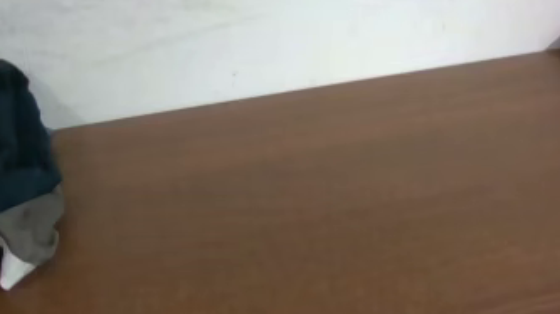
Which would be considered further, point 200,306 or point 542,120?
point 542,120

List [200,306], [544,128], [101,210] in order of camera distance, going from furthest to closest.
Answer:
[544,128] → [101,210] → [200,306]

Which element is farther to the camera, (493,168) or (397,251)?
(493,168)

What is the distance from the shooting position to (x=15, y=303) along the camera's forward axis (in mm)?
353

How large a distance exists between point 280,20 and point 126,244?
1.056ft

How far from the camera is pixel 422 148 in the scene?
51.9 centimetres

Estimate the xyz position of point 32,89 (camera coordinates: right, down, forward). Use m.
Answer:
(-0.264, -0.072, 0.566)

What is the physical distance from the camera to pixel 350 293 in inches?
13.97

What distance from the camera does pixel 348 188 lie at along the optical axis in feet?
1.518

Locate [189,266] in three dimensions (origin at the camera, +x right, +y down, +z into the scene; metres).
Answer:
(-0.064, 0.077, 0.381)

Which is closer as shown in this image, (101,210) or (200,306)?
(200,306)

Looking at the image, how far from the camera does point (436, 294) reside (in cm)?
35.0

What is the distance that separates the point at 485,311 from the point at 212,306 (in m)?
0.167

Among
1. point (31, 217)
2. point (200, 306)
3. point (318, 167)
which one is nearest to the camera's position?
point (200, 306)

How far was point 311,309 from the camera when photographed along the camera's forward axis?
1.123ft

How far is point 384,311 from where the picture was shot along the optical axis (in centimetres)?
33.9

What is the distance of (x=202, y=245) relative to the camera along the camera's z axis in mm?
402

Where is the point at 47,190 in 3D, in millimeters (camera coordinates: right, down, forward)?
(-177, 26, 404)

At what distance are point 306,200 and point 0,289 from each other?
0.239 meters

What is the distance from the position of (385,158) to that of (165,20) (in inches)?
10.69

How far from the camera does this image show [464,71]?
27.06 inches

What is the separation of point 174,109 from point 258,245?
270mm

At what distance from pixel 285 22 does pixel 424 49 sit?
0.609 ft
